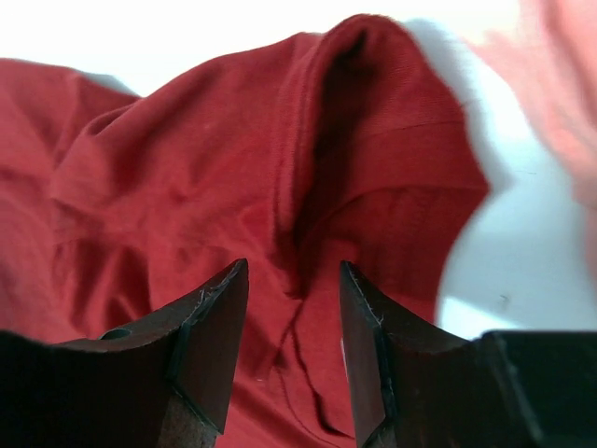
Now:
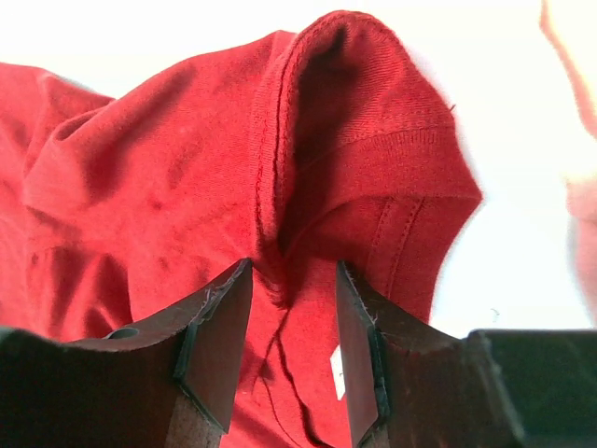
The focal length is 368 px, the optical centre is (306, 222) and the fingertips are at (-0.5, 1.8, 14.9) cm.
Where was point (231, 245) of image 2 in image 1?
[249, 236]
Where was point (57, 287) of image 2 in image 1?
[80, 277]
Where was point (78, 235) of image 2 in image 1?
[102, 227]
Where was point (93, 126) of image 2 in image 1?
[122, 122]
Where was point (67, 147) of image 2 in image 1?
[96, 142]
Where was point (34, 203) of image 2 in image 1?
[61, 196]
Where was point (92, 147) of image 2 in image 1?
[120, 143]
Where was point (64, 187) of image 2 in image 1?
[91, 181]
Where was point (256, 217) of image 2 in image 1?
[274, 209]
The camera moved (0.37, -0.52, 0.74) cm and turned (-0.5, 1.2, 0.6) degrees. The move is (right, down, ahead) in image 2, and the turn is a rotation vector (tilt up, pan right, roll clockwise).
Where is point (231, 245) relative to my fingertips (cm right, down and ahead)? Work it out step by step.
In image 1: (249, 236)
Lens distortion: small
With the camera's turn undone = (249, 236) rotated by (0.5, -1.2, -0.6) degrees = (241, 233)
Disparity in y = 233 - 245 = -12 px
Pixels from centre = 233 - 222 = 11 px
Depth = (focal length * move down - pixels from centre * move ahead) / disparity = (368 * (-0.52) - 11 * 0.74) / (-12) = (-191.36 - 8.14) / (-12) = -199.5 / (-12) = 16.6 cm
Right of the camera = (x - centre x) * depth / focal length = (231 - 306) * 16.6 / 368 = -3.4 cm
Down from the camera = (y - centre y) * depth / focal length = (245 - 222) * 16.6 / 368 = 1.0 cm
Offset = (right, down, depth) - fingertips = (-3.4, 1.0, 16.6) - (-0.5, 1.8, 14.9) = (-2.9, -0.8, 1.7) cm
Is that point where the fingertips would close? no
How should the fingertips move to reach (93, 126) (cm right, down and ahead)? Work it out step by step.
In image 1: (122, 122)
Lens distortion: small
With the camera's turn undone = (122, 122) rotated by (0.5, -1.2, -0.6) degrees = (111, 119)
Disparity in x = 111 - 93 = 18 px
Pixels from centre = 111 - 306 = -195 px
Depth = (focal length * move right - pixels from centre * move ahead) / disparity = (368 * 0.37 - (-195) * 0.74) / 18 = (136.16 - (-144.3)) / 18 = 280.46 / 18 = 15.6 cm
Right of the camera = (x - centre x) * depth / focal length = (93 - 306) * 15.6 / 368 = -9.0 cm
Down from the camera = (y - centre y) * depth / focal length = (126 - 222) * 15.6 / 368 = -4.1 cm
Offset = (right, down, depth) - fingertips = (-9.0, -4.1, 15.6) - (-0.5, 1.8, 14.9) = (-8.5, -5.9, 0.7) cm
Is that point where the fingertips would close? no
